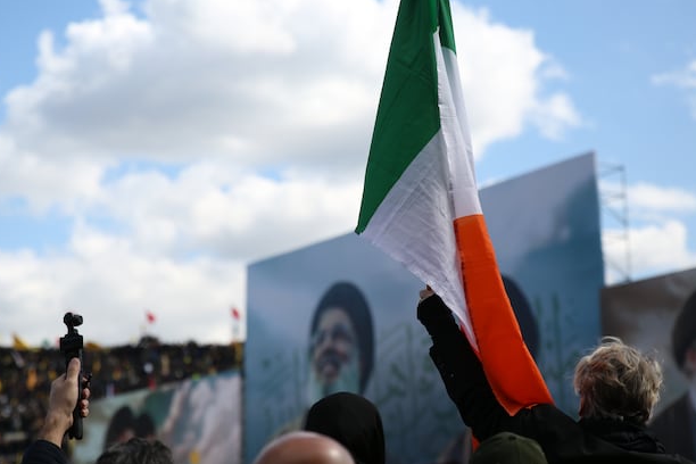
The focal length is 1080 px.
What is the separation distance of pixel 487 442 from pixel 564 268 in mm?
11981

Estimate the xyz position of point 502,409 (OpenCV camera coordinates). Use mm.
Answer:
(521, 602, 3661)

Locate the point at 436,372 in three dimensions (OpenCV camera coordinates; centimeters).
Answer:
(135, 215, 1653)

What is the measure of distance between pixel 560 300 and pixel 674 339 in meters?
2.14

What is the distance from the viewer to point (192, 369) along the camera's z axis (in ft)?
95.4

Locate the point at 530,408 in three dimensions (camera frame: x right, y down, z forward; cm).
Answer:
(59, 57, 351)

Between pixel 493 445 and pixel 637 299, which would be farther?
pixel 637 299

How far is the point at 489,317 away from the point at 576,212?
10.6m

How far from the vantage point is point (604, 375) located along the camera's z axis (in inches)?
138

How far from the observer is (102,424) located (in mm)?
27471

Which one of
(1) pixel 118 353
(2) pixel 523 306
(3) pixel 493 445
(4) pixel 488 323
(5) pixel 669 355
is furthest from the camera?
(1) pixel 118 353

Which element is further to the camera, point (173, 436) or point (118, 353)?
point (118, 353)

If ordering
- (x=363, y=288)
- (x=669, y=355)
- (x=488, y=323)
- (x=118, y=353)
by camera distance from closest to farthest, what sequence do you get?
(x=488, y=323)
(x=669, y=355)
(x=363, y=288)
(x=118, y=353)

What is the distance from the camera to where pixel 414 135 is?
15.5 feet

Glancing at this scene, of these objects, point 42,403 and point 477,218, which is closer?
point 477,218

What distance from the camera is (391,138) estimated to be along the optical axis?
481cm

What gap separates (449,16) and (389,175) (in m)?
0.88

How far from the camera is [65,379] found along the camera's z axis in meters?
3.21

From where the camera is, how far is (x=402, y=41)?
4.97 meters

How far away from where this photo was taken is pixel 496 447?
2.80m

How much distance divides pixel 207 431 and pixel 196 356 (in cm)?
631

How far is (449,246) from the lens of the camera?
4.36m

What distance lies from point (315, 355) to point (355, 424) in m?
16.6
